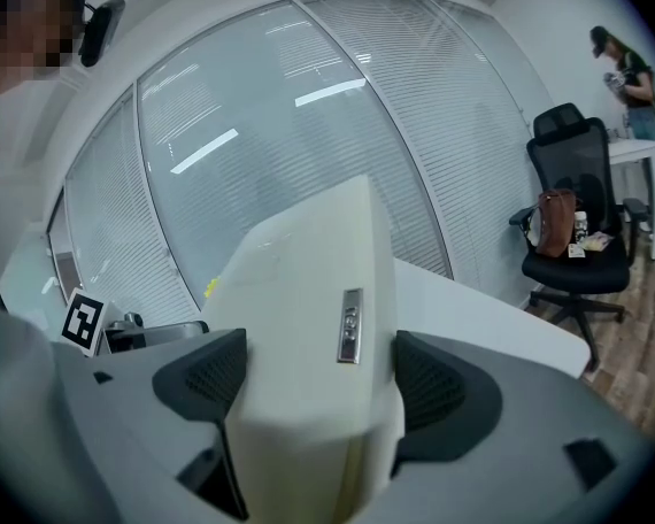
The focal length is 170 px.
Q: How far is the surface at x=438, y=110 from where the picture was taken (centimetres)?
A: Approximately 53.6 centimetres.
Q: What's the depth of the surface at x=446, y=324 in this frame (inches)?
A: It's 8.9 inches away.
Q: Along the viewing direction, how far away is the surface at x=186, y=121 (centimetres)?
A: I'd estimate 48.6 centimetres.
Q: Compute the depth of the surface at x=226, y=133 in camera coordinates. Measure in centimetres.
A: I'd say 52.3 centimetres.
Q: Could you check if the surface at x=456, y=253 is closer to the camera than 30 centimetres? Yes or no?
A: No
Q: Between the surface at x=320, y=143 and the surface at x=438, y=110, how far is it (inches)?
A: ~22.5 inches
